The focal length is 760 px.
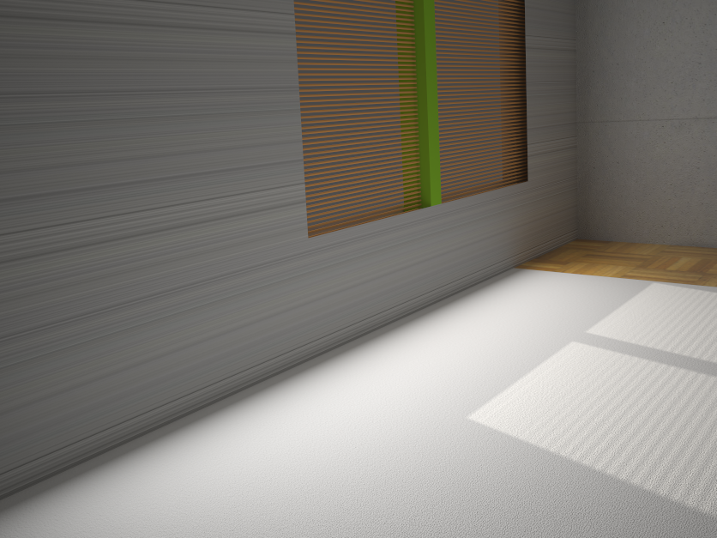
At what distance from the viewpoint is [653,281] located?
551 cm

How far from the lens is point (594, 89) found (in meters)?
6.83

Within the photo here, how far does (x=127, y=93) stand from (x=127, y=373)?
1.16m

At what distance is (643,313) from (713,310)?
425 millimetres

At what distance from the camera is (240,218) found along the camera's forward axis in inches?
143

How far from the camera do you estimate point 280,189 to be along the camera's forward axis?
3.84 meters

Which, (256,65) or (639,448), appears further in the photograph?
(256,65)

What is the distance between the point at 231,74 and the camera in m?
3.50

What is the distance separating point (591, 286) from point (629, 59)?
2367mm

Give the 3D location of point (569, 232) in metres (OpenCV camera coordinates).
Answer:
(1.93, -0.34, 7.04)

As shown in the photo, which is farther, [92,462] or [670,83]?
[670,83]

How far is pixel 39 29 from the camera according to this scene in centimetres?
271

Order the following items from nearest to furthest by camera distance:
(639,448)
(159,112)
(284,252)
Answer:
(639,448) < (159,112) < (284,252)

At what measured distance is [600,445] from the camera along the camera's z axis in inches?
119

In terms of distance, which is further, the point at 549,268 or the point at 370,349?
the point at 549,268

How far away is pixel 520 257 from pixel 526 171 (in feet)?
2.45

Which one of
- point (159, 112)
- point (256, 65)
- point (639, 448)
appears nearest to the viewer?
point (639, 448)

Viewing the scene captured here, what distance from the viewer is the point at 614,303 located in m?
4.99

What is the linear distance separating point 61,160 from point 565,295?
3542mm

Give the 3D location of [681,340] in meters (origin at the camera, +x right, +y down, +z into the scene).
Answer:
(1.74, 0.38, 4.21)

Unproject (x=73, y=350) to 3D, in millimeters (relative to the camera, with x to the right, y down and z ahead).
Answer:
(-1120, 320, 2961)

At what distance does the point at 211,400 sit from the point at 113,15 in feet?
5.82

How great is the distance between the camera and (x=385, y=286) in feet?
15.4
